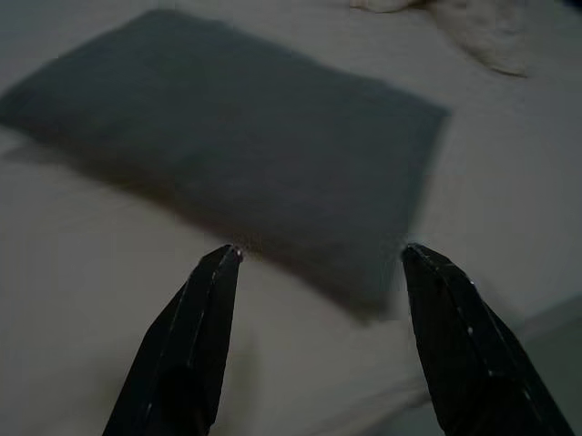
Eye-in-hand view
Query: Could you estimate how far pixel x=71, y=376 is from the camera (cm)?
Result: Roughly 29.7 centimeters.
Query: Checking: how far is the pillow @ x=228, y=137 from my camera right now (cm)?
Result: I'd estimate 31.2 centimeters.
Query: Based on this photo, what's the distance between pixel x=241, y=392 and pixel x=112, y=50 (cm)?
Result: About 33.4 centimeters, straight-line.
Query: Of pixel x=112, y=50 and pixel x=433, y=266, which sits deeper in the scene?
Result: That's pixel x=112, y=50.
